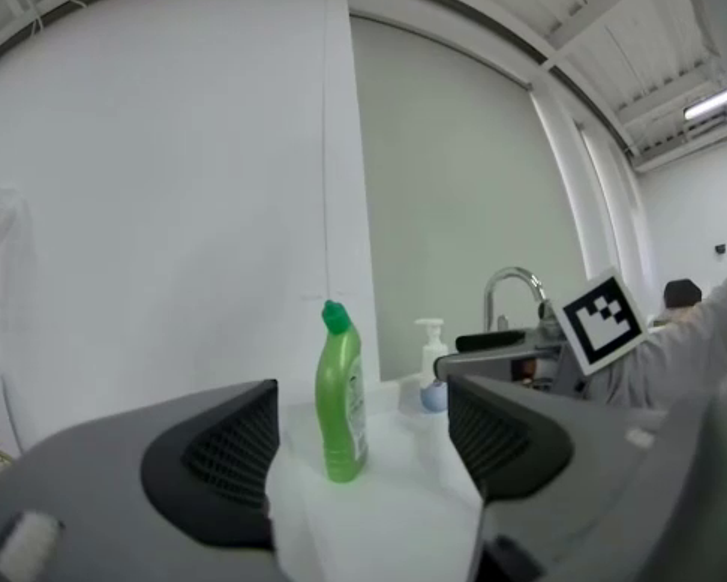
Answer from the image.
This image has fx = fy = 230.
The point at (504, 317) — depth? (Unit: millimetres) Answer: Depth: 521 mm.
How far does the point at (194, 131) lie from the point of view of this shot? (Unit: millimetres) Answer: Looks like 354 mm.
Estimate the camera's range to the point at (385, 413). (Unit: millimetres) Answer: About 412 mm from the camera.
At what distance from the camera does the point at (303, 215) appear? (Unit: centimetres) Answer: It's about 42.4 cm away.
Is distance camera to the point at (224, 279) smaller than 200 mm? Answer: No.
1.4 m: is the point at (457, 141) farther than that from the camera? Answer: No.
